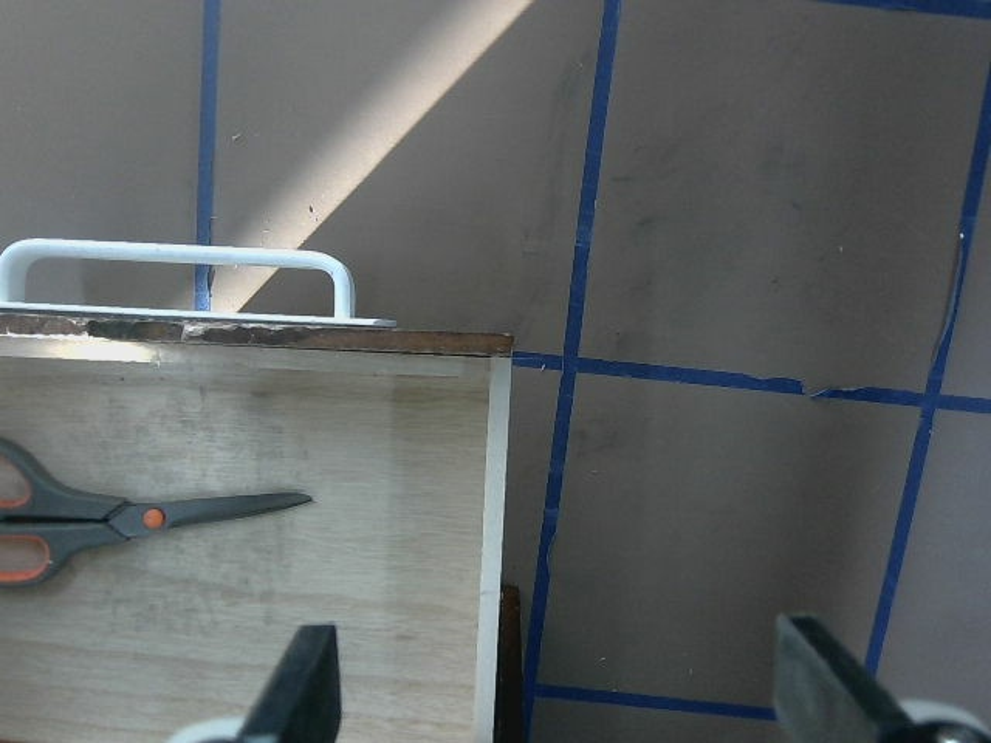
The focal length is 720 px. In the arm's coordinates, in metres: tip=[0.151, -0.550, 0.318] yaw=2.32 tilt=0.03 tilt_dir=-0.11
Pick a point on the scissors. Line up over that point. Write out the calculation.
Scissors: at (50, 519)
Where the gripper would land: (530, 404)
Offset right in the image: about -0.246 m
Offset up in the image: about -0.034 m
Image right, in the arm's axes = (cos(yaw), sin(yaw)) = (cos(2.32), sin(2.32)) = (-0.681, 0.732)
Image up, in the arm's axes = (-sin(yaw), cos(yaw)) = (-0.732, -0.681)
Move = offset right * image right + offset up * image up = -0.246 * (-0.681, 0.732) + (-0.034) * (-0.732, -0.681) = (0.192, -0.157) m
Target = tip + move = (0.151, -0.550) + (0.192, -0.157) = (0.343, -0.707) m
Distance to move = sqrt(0.192^2 + (-0.157)^2) = 0.248 m
Lined up already (within 0.02 m)? 0.248 >= 0.02, so no
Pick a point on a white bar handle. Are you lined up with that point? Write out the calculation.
White bar handle: at (22, 254)
Where the gripper would land: (530, 404)
Offset right in the image: about -0.231 m
Offset up in the image: about 0.098 m
Image right, in the arm's axes = (cos(yaw), sin(yaw)) = (cos(2.32), sin(2.32)) = (-0.681, 0.732)
Image up, in the arm's axes = (-sin(yaw), cos(yaw)) = (-0.732, -0.681)
Move = offset right * image right + offset up * image up = -0.231 * (-0.681, 0.732) + 0.098 * (-0.732, -0.681) = (0.086, -0.236) m
Target = tip + move = (0.151, -0.550) + (0.086, -0.236) = (0.237, -0.786) m
Distance to move = sqrt(0.086^2 + (-0.236)^2) = 0.251 m
Lined up (within 0.02 m)? 0.251 >= 0.02, so no
